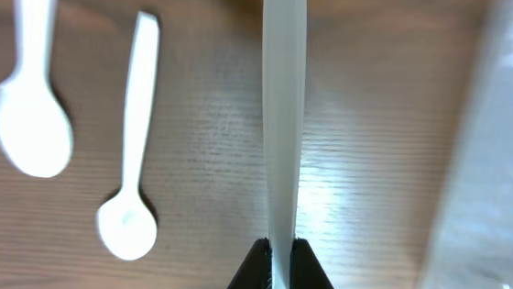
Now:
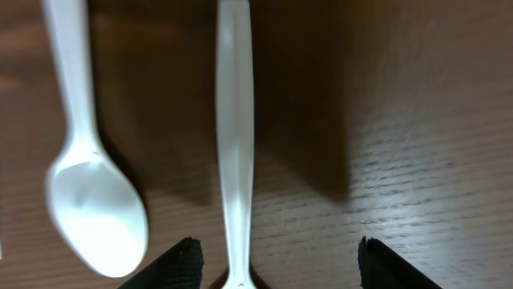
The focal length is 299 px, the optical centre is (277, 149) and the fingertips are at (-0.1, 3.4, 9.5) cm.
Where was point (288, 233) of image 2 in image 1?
[168, 168]
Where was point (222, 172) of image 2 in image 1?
[128, 119]
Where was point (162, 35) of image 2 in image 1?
[100, 26]
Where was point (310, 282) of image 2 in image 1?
[179, 202]
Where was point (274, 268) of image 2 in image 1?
[156, 189]
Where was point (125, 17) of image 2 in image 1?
[80, 9]
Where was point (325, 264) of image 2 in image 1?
[190, 193]
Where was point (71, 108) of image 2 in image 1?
[23, 50]
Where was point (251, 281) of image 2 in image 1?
[139, 195]
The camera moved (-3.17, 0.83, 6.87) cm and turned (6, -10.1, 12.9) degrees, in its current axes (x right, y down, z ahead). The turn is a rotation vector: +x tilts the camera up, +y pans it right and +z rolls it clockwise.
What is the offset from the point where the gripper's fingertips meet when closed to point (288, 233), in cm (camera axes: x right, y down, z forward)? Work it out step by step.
Match in image 1: (168, 168)
Lens distortion: small
Corrected for the turn = (168, 168) rotated by (-6, 10.1, -12.9) degrees = (233, 216)
Parallax in x = 233 - 288 = -55 px
Pixels from centre = 233 - 277 = -44 px
Depth = (focal length · move right - pixels from centre · move ahead) / parallax = (299 · (-3.17) - (-44) · 6.87) / (-55) = (-947.83 - (-302.28)) / (-55) = -645.55 / (-55) = 11.7 cm
Right of the camera = (x - centre x) · depth / focal length = (288 - 277) · 11.7 / 299 = 0.4 cm
Down from the camera = (y - centre y) · depth / focal length = (233 - 149) · 11.7 / 299 = 3.3 cm
Offset = (right, down, depth) - fingertips = (0.4, 3.3, 11.7) - (-0.1, 3.4, 9.5) = (0.5, -0.1, 2.2) cm
Is that point where the fingertips would close? no
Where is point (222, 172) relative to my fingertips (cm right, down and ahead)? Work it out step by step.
Match in image 1: (128, 119)
Lens distortion: small
Corrected for the turn = (128, 119) rotated by (-6, 10.1, -12.9) degrees = (189, 177)
Parallax in x = 189 - 222 = -33 px
Pixels from centre = 189 - 277 = -88 px
Depth = (focal length · move right - pixels from centre · move ahead) / parallax = (299 · (-3.17) - (-88) · 6.87) / (-33) = (-947.83 - (-604.56)) / (-33) = -343.27 / (-33) = 10.4 cm
Right of the camera = (x - centre x) · depth / focal length = (222 - 277) · 10.4 / 299 = -1.9 cm
Down from the camera = (y - centre y) · depth / focal length = (172 - 149) · 10.4 / 299 = 0.8 cm
Offset = (right, down, depth) - fingertips = (-1.9, 0.8, 10.4) - (-0.1, 3.4, 9.5) = (-1.8, -2.6, 0.9) cm
Is that point where the fingertips would close? no
